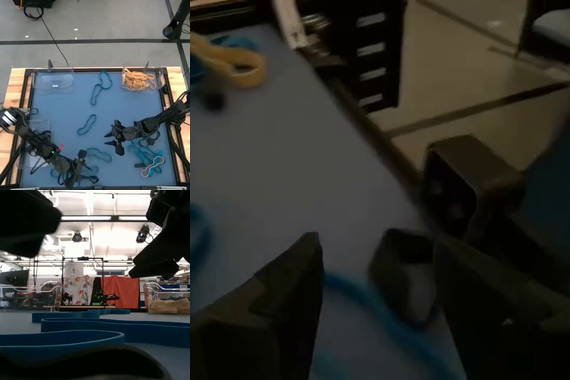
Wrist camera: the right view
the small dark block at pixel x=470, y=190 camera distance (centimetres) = 16.2
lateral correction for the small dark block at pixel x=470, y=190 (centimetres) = right by 4.6
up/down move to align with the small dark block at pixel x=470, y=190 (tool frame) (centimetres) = up by 0.1
